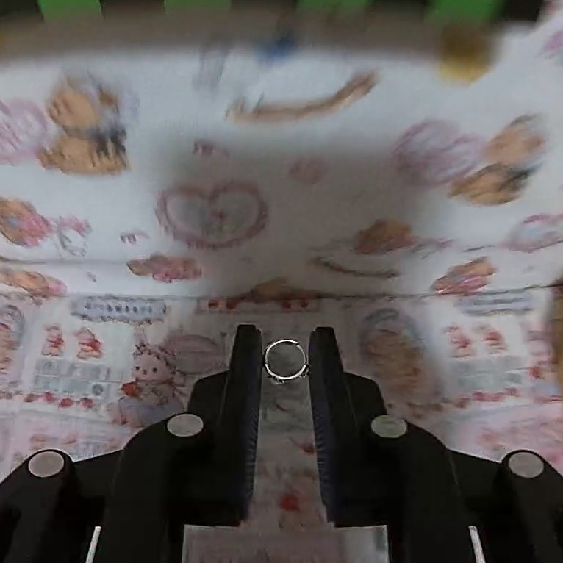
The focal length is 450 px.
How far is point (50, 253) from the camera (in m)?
0.155
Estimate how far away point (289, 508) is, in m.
0.136
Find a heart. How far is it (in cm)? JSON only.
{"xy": [217, 217], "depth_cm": 14.5}
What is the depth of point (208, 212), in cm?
14.4
